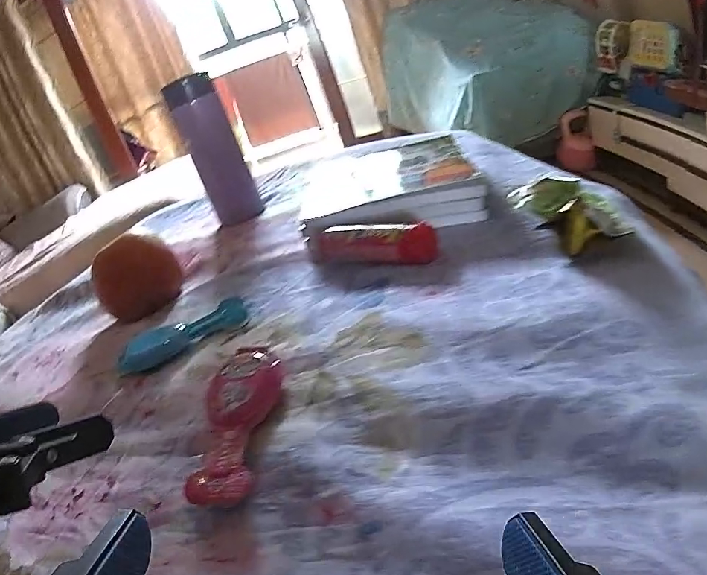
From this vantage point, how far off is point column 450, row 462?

about 16.3 cm

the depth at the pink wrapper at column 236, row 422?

about 20.6 cm

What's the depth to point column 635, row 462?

about 13.7 cm

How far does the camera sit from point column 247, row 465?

about 18.8 cm

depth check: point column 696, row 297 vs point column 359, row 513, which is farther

point column 696, row 297

